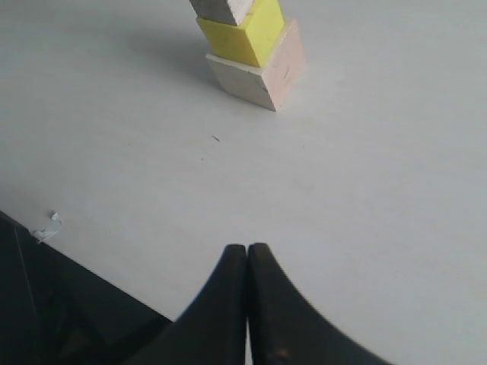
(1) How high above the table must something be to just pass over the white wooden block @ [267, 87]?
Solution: Approx. 3.1 in
